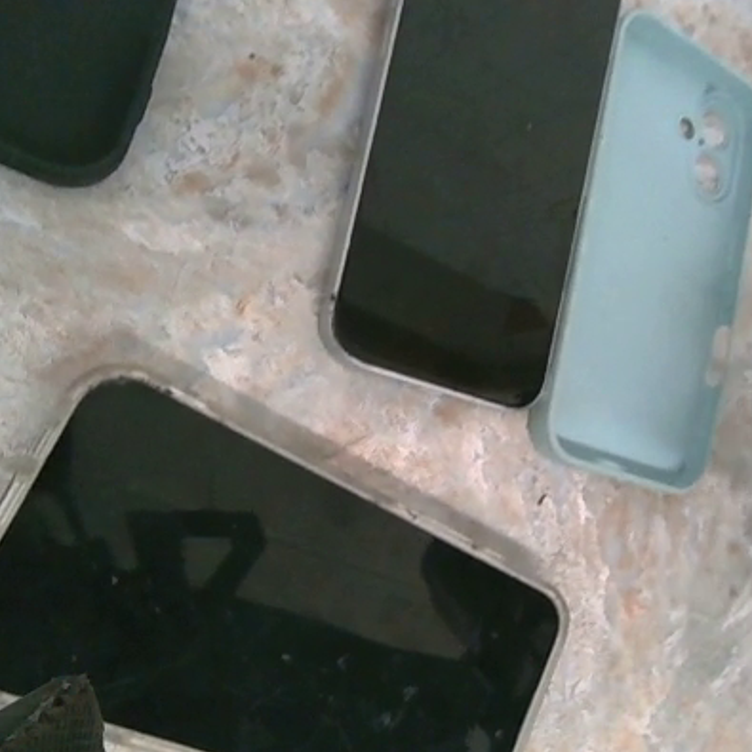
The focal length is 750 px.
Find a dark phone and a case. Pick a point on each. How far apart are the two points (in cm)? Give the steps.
Dark phone: pixel (459, 240), depth ≈ 20.5 cm
Case: pixel (629, 402), depth ≈ 25.2 cm
Offset across the image ≈ 7.1 cm
Depth offset = 25.2 - 20.5 = 4.7 cm
Distance = √(offset across the image² + depth offset²) = √(7.1² + 4.7²) = 8.5 cm
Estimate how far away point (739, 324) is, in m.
0.28
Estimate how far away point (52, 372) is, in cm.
16.0
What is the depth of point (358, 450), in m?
0.20
